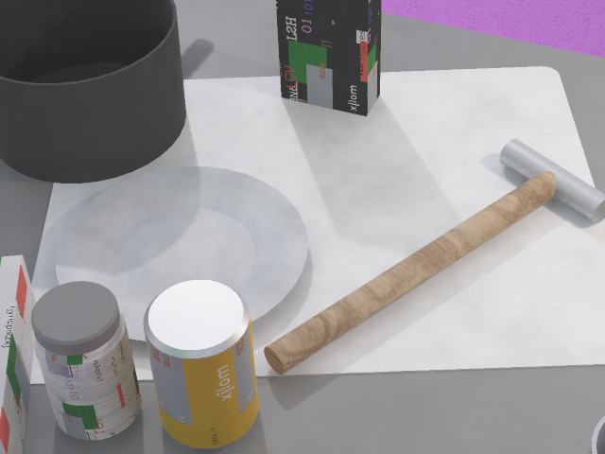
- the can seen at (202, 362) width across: 7.1 cm
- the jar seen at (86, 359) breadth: 6.3 cm
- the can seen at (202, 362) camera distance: 75.7 cm
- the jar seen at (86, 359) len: 12.1 cm
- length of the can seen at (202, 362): 12.5 cm
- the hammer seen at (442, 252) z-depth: 93.7 cm
